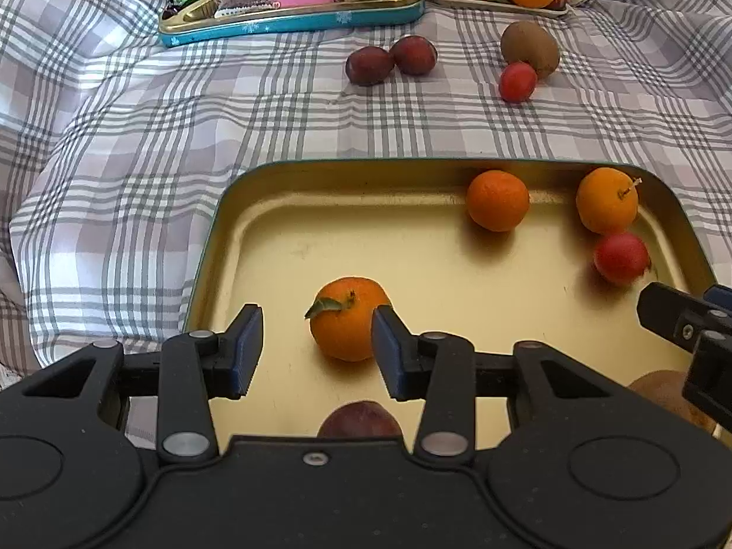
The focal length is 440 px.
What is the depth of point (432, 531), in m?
0.04
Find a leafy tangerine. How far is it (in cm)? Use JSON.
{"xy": [347, 319], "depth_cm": 20.3}
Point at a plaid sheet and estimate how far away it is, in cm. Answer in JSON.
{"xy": [20, 65], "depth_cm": 33.8}
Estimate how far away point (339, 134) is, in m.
0.34
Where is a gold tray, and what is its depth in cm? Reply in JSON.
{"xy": [290, 235], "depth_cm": 27.3}
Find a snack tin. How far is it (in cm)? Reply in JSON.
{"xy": [290, 18], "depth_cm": 42.8}
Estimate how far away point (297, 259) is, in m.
0.26
